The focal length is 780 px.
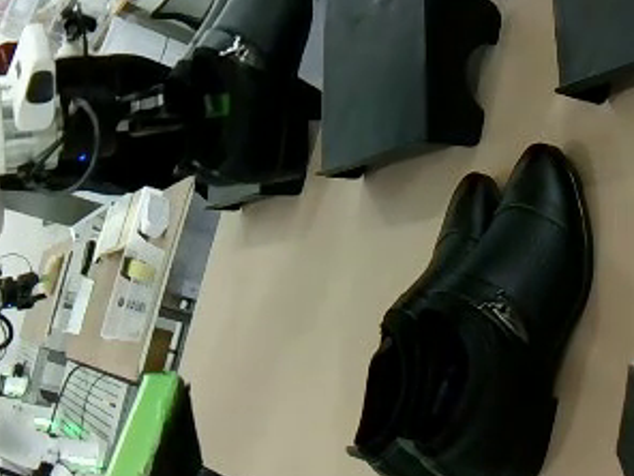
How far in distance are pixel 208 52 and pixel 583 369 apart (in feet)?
1.42

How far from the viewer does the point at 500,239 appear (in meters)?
0.57

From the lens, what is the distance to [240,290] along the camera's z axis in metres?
1.17

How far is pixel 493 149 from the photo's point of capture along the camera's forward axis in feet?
2.34

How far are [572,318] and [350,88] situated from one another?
0.40 metres

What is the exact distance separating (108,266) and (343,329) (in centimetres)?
196.1

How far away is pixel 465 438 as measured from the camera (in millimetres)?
504

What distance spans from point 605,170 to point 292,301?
514 mm

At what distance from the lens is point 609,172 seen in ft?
1.86

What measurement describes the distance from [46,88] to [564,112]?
443mm

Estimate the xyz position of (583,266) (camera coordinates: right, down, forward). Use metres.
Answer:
(0.197, 0.023, 0.550)

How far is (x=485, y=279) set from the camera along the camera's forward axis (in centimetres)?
54.5

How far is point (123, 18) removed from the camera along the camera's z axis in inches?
197.17

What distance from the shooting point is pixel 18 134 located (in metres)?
0.62

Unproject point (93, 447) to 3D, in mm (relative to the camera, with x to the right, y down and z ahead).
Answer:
(-701, 653, 2289)

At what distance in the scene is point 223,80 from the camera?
692 millimetres

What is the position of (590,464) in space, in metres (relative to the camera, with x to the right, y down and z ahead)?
(0.186, 0.159, 0.497)

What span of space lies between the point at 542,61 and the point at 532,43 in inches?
1.20
